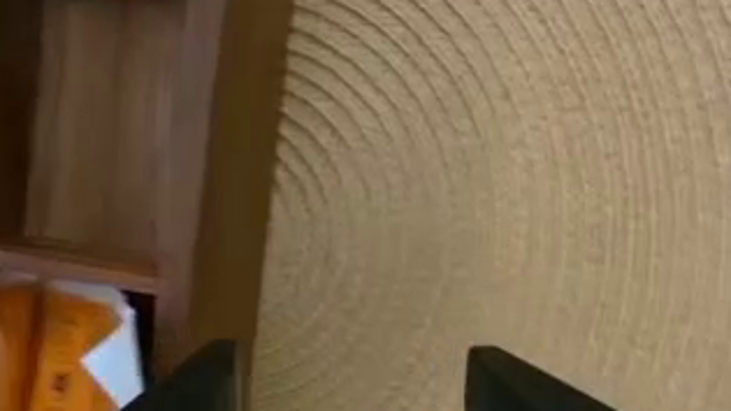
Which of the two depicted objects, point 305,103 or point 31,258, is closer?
point 31,258

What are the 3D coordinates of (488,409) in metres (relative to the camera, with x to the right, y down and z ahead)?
(0.015, 0.026, 0.096)

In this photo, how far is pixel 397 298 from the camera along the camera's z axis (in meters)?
0.20

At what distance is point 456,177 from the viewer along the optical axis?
0.644ft

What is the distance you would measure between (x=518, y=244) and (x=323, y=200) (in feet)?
0.17

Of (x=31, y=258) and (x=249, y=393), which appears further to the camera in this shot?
(x=249, y=393)

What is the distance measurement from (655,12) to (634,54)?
0.035 feet

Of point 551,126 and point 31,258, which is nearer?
point 31,258

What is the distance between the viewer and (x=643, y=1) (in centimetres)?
18.9

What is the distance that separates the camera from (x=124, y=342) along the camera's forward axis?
0.494ft

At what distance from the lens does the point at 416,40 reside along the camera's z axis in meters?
0.20

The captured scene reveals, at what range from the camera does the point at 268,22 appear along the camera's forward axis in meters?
0.18

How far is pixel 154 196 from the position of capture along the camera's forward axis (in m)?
0.20

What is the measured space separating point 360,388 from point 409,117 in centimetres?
7.3

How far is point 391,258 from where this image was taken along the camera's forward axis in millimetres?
199

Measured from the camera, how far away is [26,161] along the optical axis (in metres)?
0.20

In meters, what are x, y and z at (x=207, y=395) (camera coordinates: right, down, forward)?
(-0.018, 0.022, 0.083)

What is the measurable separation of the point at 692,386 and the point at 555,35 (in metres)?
0.09

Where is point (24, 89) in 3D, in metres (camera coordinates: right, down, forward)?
(-0.090, -0.031, 0.192)

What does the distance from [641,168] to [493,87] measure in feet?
0.13

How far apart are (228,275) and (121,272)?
0.090 ft
